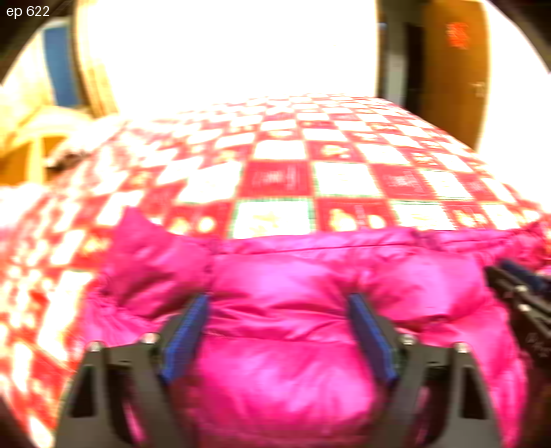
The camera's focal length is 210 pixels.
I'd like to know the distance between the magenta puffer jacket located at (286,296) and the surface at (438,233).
18.0 centimetres
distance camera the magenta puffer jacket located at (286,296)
13.2 centimetres
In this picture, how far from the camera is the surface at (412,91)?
252.4 centimetres
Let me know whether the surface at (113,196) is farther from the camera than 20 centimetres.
yes
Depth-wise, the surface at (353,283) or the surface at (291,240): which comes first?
the surface at (353,283)
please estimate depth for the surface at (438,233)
18.2 centimetres
